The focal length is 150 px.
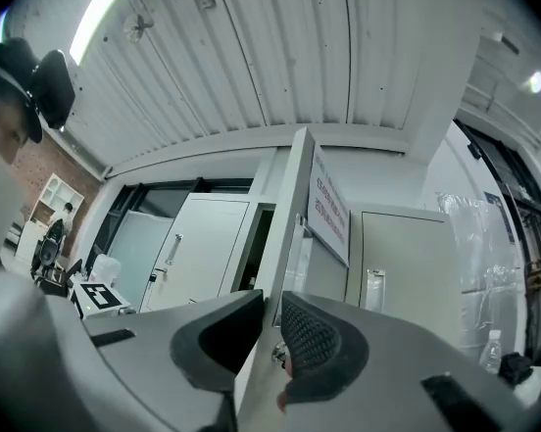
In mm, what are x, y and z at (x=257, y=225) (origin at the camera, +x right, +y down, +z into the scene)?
(-39, 29, 431)

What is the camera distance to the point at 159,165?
71.99 inches

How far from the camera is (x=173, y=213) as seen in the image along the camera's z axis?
5.966 feet

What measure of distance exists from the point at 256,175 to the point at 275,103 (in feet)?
2.192

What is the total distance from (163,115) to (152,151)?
0.921m

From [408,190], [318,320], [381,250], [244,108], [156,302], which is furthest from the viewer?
[244,108]

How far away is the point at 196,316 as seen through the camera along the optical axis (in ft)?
0.198

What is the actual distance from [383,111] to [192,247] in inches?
60.95

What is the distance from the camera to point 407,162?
90.2cm

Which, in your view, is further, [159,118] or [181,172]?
[181,172]

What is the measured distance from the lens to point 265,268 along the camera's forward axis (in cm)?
12.1

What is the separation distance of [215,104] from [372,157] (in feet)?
4.877

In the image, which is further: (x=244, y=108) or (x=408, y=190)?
(x=244, y=108)

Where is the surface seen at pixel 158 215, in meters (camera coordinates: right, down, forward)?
(-1.677, -0.026, 1.920)

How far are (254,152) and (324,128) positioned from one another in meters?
0.660

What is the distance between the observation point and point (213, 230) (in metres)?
0.439

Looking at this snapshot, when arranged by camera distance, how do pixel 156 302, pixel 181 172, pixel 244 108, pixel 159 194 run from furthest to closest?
1. pixel 159 194
2. pixel 181 172
3. pixel 244 108
4. pixel 156 302

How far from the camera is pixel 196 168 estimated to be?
1.657 m

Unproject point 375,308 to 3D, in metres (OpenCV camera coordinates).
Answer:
(0.220, 0.191, 0.237)

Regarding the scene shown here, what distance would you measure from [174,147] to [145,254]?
145.5 centimetres

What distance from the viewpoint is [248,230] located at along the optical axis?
407 mm

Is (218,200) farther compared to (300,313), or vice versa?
(218,200)

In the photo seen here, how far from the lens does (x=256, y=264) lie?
0.412 metres
